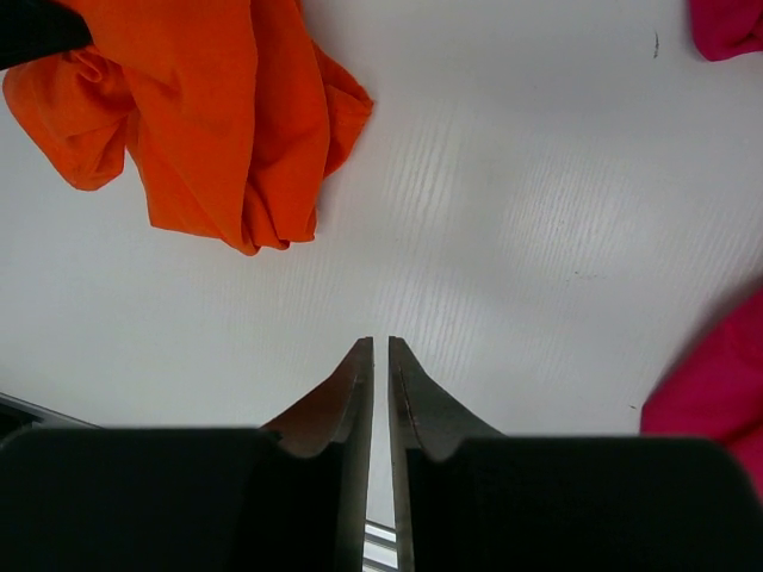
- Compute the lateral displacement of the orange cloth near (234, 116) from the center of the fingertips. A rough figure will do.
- Approximately 0.08 m to the left.
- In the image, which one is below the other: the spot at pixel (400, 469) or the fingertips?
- The spot at pixel (400, 469) appears below the fingertips in the image.
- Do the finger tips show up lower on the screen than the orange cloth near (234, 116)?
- Yes.
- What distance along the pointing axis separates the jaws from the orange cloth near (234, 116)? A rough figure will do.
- About 0.16 m, forward only.
